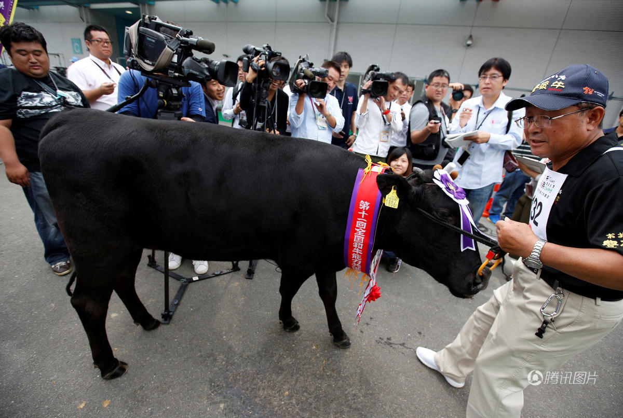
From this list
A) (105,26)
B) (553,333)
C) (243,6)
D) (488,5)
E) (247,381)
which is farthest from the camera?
(105,26)

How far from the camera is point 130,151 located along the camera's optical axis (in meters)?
1.76

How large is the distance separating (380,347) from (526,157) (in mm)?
2499

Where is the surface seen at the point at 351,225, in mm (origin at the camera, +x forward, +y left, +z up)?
(1907, -271, -110)

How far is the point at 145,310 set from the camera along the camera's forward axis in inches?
98.5

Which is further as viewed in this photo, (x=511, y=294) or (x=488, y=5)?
(x=488, y=5)

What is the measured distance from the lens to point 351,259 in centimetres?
200

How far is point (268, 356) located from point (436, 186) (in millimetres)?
1935

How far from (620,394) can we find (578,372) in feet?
0.93

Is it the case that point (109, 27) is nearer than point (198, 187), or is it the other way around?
point (198, 187)

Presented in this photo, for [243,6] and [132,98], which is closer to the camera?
[132,98]

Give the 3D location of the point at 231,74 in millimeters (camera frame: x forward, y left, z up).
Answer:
(2568, 728, 1218)

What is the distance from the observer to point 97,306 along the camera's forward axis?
2.02 m

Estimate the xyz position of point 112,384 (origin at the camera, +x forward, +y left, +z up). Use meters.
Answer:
(2.07, 1.45, -1.29)

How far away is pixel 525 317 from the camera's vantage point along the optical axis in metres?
1.57

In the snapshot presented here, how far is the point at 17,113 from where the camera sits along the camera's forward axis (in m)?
2.58

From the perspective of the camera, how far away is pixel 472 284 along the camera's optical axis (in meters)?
1.93

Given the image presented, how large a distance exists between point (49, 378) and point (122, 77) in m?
2.86

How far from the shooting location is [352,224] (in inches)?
75.0

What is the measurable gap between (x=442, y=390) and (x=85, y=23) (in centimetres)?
2367

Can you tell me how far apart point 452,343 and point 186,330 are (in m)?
2.32

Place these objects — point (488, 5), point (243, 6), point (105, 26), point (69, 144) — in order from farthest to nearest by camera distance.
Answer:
point (105, 26) → point (243, 6) → point (488, 5) → point (69, 144)

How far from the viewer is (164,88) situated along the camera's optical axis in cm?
262
